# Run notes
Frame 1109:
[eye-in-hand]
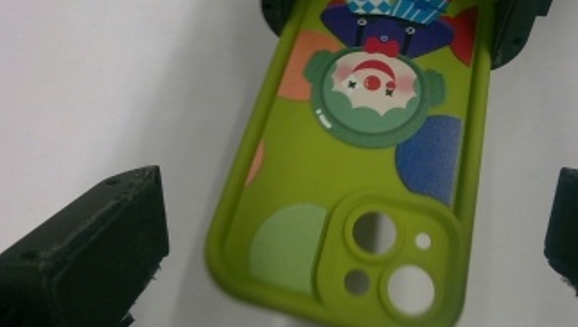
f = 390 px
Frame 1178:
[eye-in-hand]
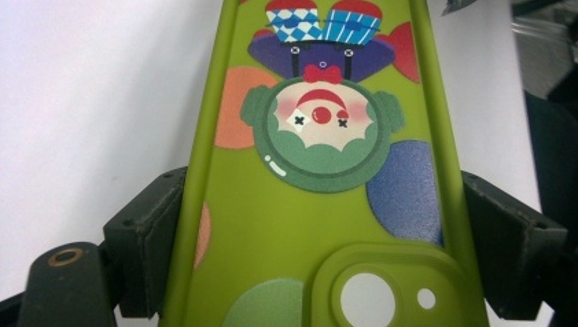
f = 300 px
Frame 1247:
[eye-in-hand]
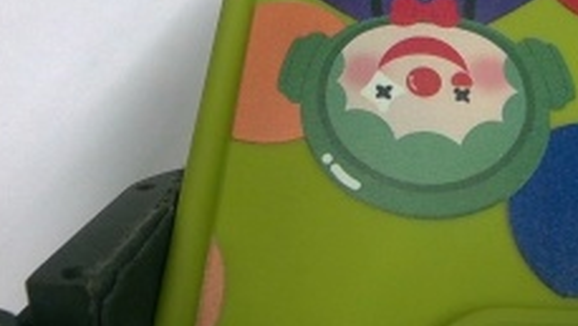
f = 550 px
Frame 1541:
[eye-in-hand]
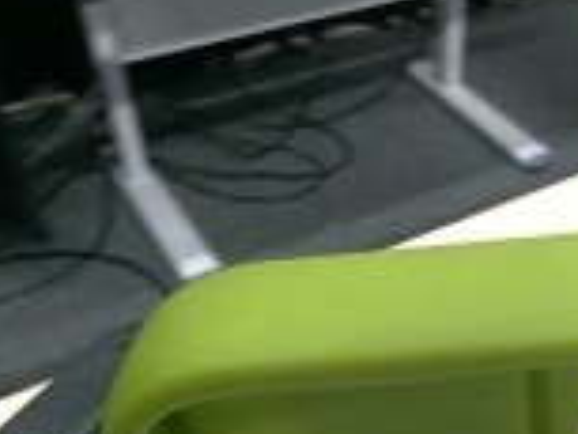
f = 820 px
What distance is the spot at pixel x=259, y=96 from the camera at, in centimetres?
The spot at pixel x=259, y=96 sits about 200.8 centimetres away.

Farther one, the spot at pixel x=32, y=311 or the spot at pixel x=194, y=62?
The spot at pixel x=194, y=62 lies farther out.

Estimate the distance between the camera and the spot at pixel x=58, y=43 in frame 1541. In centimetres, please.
It's 186.1 centimetres away.

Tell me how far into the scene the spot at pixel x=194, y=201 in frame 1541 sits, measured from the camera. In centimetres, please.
168.8 centimetres from the camera.

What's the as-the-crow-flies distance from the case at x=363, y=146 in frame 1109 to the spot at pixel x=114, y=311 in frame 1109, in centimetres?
That's roughly 8.1 centimetres.

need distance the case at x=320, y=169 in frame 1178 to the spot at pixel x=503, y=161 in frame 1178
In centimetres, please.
Roughly 18.0 centimetres.

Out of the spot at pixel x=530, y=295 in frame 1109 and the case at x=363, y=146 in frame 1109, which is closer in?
The case at x=363, y=146 in frame 1109 is nearer the lens.

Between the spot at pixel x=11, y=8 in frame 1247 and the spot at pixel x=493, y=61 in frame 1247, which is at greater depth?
My answer is the spot at pixel x=11, y=8 in frame 1247.

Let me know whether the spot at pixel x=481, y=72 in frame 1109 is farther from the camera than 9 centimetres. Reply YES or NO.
YES

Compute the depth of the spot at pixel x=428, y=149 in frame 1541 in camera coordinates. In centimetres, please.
The spot at pixel x=428, y=149 in frame 1541 sits about 178.3 centimetres away.

